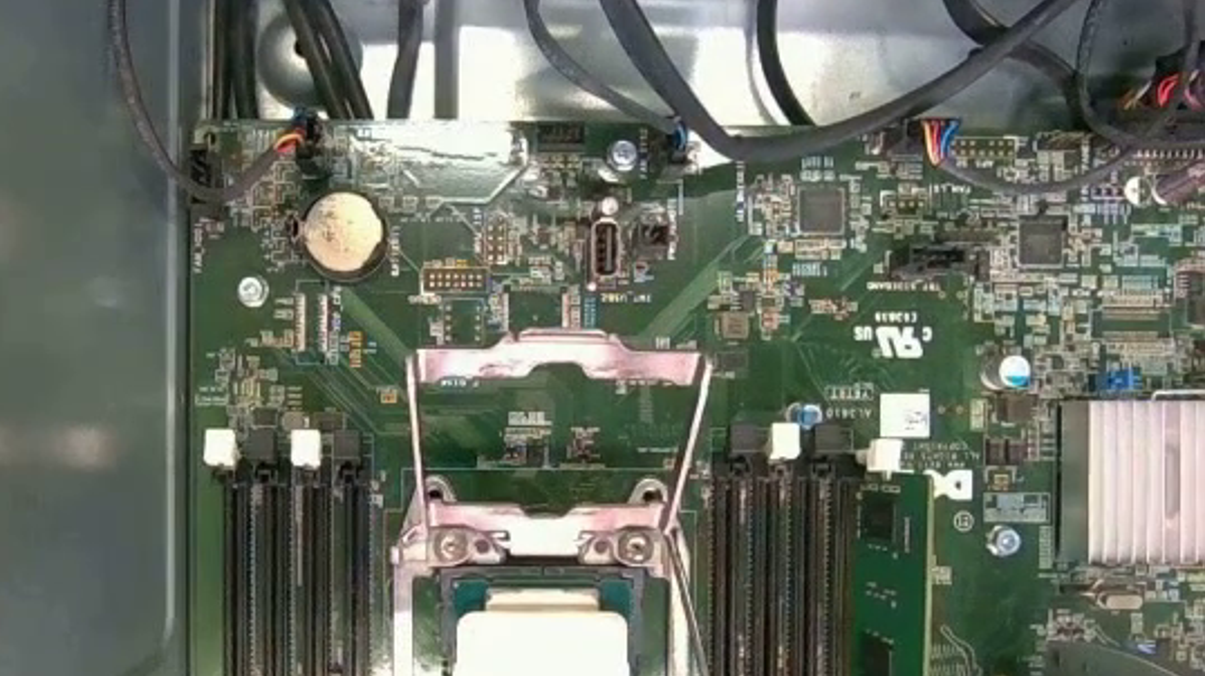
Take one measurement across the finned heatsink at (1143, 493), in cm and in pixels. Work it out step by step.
Physical span ≈ 4.0 cm
Edge pixels: (1143, 401), (1143, 562)
Span in pixels = 562 − 401 = 161 px
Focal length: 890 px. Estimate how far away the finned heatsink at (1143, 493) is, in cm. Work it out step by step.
Depth = focal length × physical span / span in pixels = 890 × 4.0 / 161 = 22.1 cm
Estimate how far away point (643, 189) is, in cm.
22.8
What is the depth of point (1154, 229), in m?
0.230
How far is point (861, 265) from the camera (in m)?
0.229
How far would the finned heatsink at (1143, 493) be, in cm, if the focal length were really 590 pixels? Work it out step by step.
Depth = focal length × physical span / span in pixels = 590 × 4.0 / 161 = 14.7 cm
